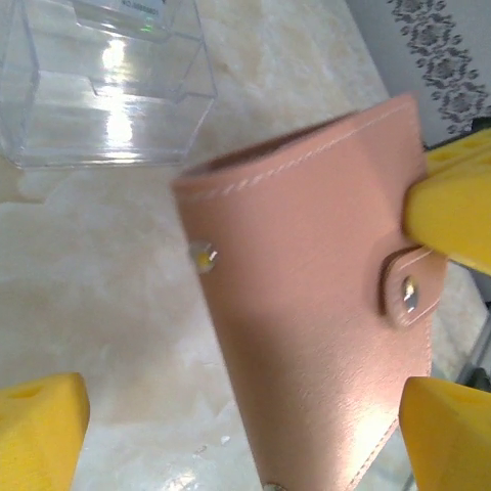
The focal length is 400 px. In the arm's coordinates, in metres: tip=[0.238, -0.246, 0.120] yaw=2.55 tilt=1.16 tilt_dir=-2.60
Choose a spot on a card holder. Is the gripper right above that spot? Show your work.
Card holder: at (320, 298)
Where the gripper would land: (244, 395)
Gap right in the image ≈ 0.006 m
Gap up in the image ≈ 0.021 m
Image right, in the arm's axes = (cos(yaw), sin(yaw)) = (cos(2.55), sin(2.55)) = (-0.830, 0.558)
Image up, in the arm's axes = (-sin(yaw), cos(yaw)) = (-0.558, -0.830)
Move = gap right × image right + gap up × image up = 0.006 × (-0.830, 0.558) + 0.021 × (-0.558, -0.830) = (-0.017, -0.014) m
Goal = tip + move = (0.238, -0.246) + (-0.017, -0.014) = (0.221, -0.260) m
Distance to move = √((-0.017)² + (-0.014)²) = 0.022 m
Lined up (within 0.02 m)? 0.022 ≥ 0.02, so no
